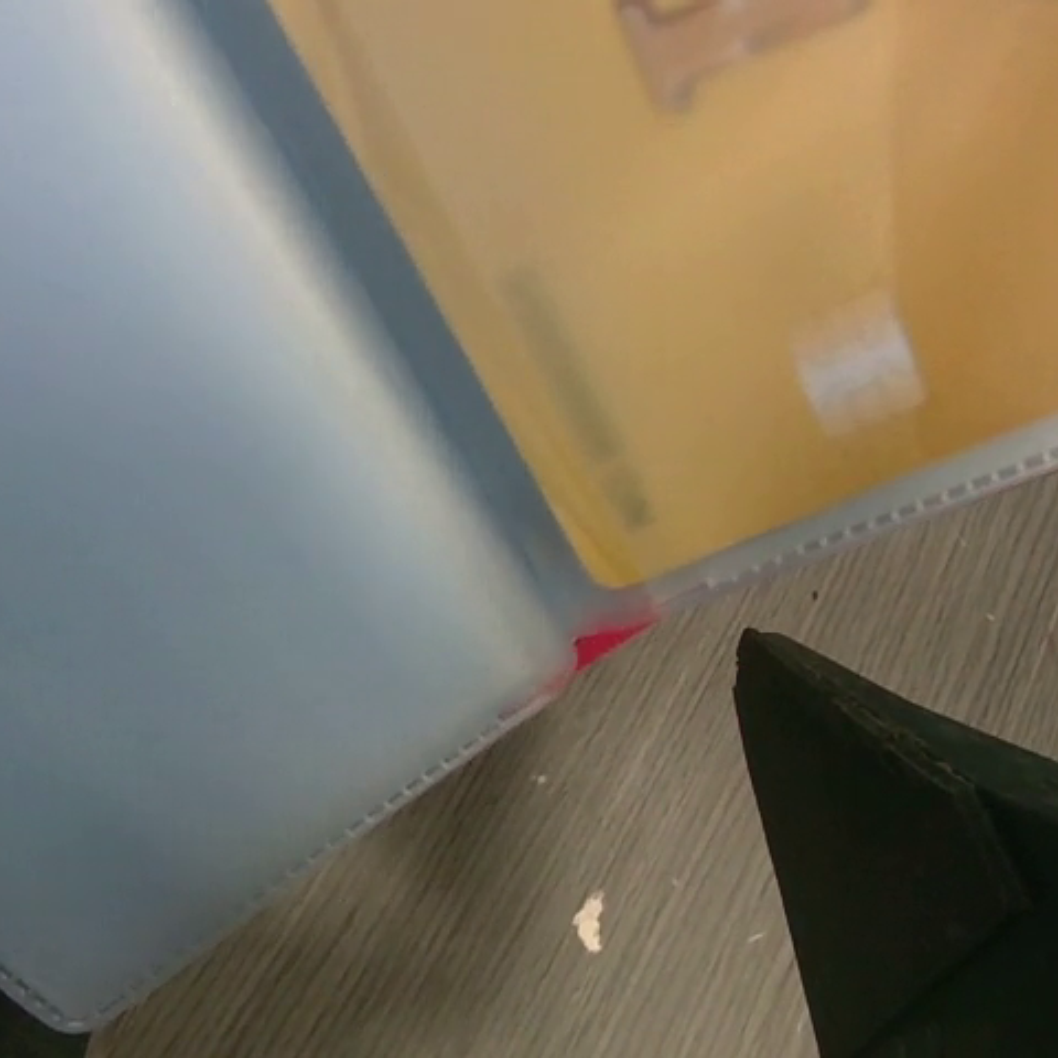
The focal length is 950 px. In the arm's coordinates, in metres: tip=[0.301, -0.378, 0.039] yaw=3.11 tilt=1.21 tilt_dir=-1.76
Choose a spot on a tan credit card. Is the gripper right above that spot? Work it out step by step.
Tan credit card: at (805, 230)
Going straight down, the gripper lands at: (451, 649)
Gap right in the image ≈ -0.009 m (as if seen from straight overhead; perspective puts the point's pixel right of the landing spot)
Gap up in the image ≈ 0.014 m
Image right, in the arm's axes = (cos(yaw), sin(yaw)) = (cos(3.11), sin(3.11)) = (-1.000, 0.032)
Image up, in the arm's axes = (-sin(yaw), cos(yaw)) = (-0.032, -1.000)
Move = gap right · image right + gap up · image up = -0.009 · (-1.000, 0.032) + 0.014 · (-0.032, -1.000) = (0.009, -0.014) m
Target = tip + move = (0.301, -0.378) + (0.009, -0.014) = (0.310, -0.392) m
Distance to move = √(0.009² + (-0.014)²) = 0.017 m
Lined up (within 0.02 m)? 0.017 < 0.02, so yes
